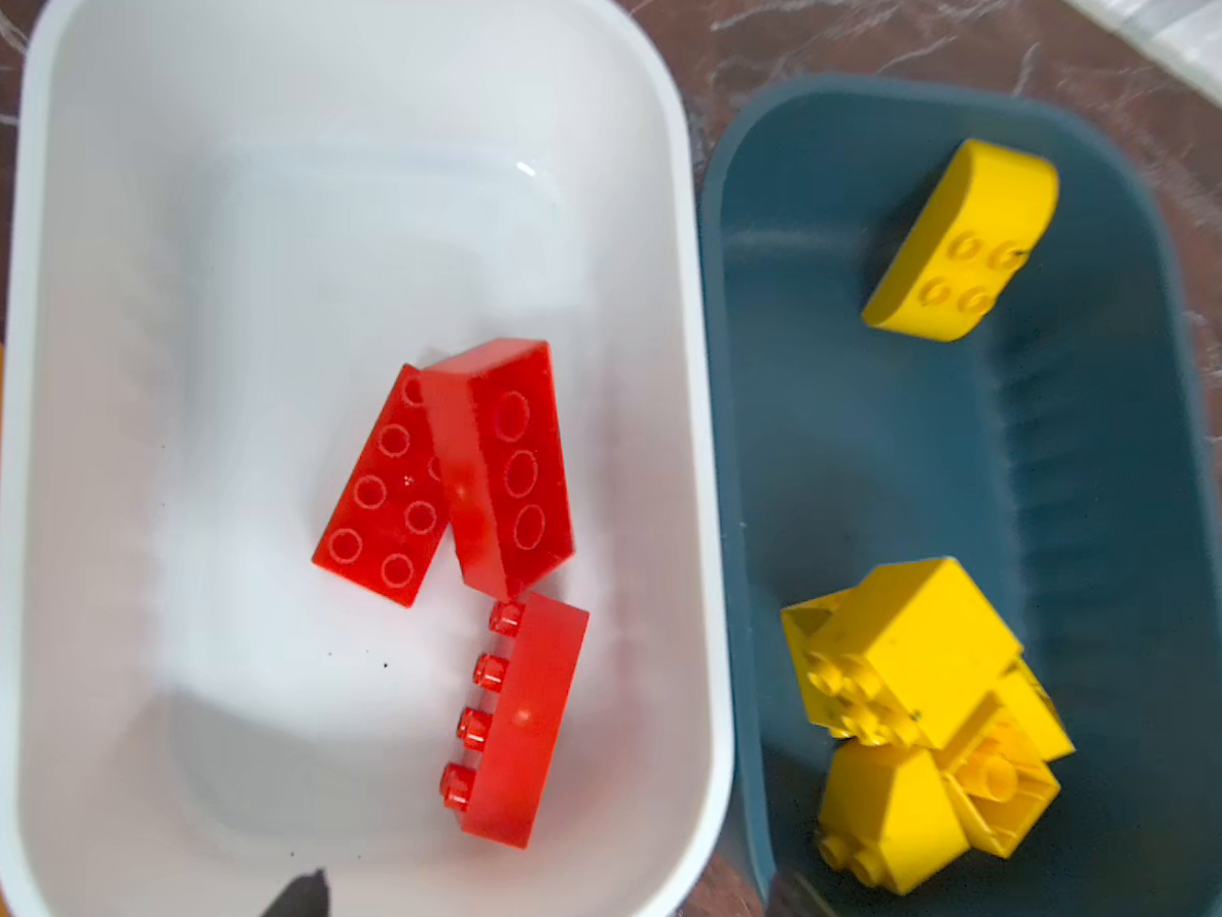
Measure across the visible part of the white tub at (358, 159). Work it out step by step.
Physical span ~ 16.2 cm
Edges: (2, 470), (712, 470)
Span in pixels = 712 - 2 = 710 px
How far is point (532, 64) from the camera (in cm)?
20.7
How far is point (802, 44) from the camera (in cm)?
28.7
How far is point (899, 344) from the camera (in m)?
0.272
